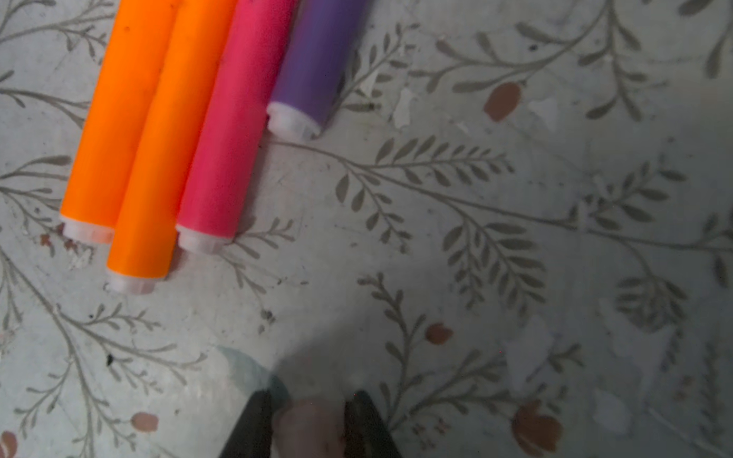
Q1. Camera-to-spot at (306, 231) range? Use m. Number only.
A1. 0.097

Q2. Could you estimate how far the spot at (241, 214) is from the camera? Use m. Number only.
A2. 0.092

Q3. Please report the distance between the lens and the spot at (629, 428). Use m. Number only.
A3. 0.102

